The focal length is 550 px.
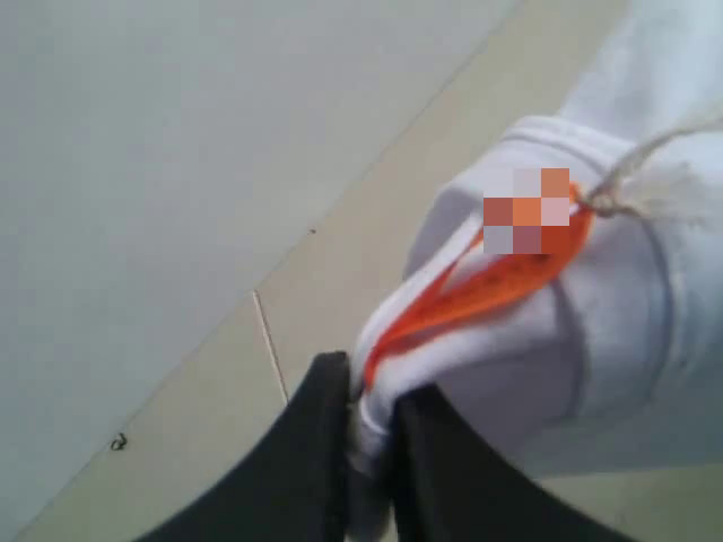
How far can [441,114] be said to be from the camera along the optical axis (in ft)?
1.983

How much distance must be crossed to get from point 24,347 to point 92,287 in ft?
0.365

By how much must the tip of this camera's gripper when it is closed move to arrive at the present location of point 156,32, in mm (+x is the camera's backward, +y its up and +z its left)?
(-319, 199, 160)

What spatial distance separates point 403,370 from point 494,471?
3.2cm

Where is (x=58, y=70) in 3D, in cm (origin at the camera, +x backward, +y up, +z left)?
(-42.7, 13.3, 22.9)

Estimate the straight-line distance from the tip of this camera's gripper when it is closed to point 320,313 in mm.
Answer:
528

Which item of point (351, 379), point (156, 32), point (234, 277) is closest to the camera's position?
point (351, 379)

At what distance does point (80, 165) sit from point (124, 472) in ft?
1.705

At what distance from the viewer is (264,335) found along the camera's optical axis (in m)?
0.698

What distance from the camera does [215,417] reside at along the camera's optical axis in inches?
28.14

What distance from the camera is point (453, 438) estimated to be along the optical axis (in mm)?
82

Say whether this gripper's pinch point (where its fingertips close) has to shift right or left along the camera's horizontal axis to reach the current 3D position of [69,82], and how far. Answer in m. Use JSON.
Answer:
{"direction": "left", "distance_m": 0.227}

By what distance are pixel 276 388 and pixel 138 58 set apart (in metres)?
0.387

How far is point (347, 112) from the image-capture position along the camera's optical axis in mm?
579

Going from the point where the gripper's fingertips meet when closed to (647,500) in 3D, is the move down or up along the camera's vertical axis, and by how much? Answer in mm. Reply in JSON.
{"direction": "down", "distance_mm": 139}

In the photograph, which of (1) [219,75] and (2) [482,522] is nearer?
(2) [482,522]

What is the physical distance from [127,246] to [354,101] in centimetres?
28.0

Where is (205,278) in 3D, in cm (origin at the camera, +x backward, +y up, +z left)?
(-67.4, -3.9, 18.7)

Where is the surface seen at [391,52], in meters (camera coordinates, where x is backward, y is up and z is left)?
(-0.550, 0.191, -0.032)

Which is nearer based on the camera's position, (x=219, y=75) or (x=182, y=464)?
(x=219, y=75)

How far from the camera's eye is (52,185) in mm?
495

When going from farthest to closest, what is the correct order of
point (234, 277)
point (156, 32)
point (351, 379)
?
point (234, 277) > point (156, 32) > point (351, 379)

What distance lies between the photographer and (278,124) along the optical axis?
1.818 feet

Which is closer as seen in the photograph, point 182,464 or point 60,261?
point 60,261

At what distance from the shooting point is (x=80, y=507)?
2.834ft

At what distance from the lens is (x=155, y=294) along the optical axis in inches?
25.81

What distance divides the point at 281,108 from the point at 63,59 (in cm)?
18.9
